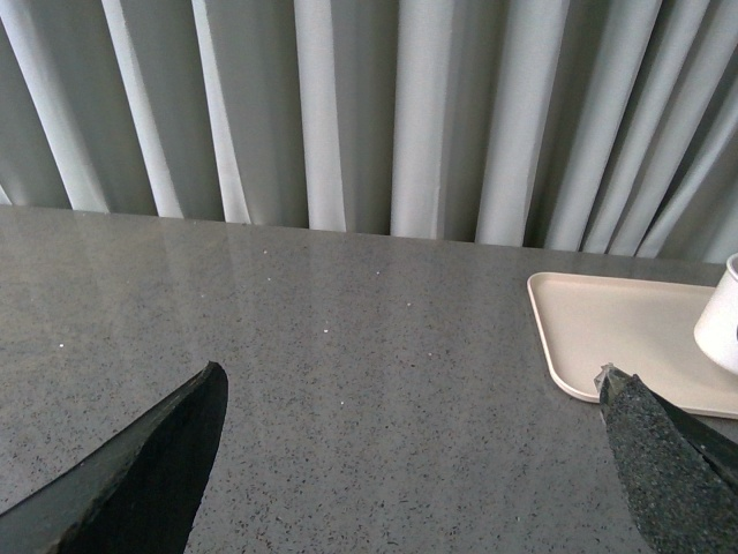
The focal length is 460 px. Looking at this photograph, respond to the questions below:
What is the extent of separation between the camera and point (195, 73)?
2.066 feet

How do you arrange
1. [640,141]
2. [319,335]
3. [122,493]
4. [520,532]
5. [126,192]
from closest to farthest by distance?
1. [122,493]
2. [520,532]
3. [319,335]
4. [640,141]
5. [126,192]

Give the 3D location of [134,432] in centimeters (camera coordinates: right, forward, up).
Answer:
(-3.9, 7.5, -2.4)

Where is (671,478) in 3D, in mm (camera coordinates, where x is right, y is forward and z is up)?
(52, 78, -33)

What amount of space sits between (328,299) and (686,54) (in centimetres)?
48.9

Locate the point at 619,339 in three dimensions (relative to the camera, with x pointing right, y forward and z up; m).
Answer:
(0.274, 0.496, -0.060)

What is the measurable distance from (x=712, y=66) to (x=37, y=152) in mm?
944

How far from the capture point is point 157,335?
48.7cm

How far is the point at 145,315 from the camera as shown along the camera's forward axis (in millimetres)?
518

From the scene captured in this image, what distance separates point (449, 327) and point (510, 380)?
0.312 feet

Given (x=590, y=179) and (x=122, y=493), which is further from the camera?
(x=590, y=179)

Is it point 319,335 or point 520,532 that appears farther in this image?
point 319,335

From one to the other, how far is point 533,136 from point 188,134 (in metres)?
0.49

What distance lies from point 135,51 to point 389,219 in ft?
1.36

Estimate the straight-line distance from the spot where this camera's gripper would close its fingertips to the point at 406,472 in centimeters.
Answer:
27.9

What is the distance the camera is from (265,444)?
370 millimetres

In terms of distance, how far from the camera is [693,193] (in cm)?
60.0

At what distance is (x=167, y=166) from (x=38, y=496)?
2.310 ft

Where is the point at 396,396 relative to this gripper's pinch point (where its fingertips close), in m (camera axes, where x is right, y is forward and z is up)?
(0.017, 0.316, -0.080)

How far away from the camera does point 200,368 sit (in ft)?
1.46

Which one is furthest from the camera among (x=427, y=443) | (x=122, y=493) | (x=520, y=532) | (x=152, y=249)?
(x=152, y=249)

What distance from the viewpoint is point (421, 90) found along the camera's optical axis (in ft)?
1.88

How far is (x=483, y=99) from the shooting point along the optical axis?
0.60 metres

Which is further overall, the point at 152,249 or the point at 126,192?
the point at 126,192

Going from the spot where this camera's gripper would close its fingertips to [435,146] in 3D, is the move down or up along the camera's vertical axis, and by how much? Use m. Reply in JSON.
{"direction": "up", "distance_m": 0.205}

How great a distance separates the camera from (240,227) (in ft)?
2.37

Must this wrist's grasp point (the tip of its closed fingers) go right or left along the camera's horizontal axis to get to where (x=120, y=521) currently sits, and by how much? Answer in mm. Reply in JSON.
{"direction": "left", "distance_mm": 44}
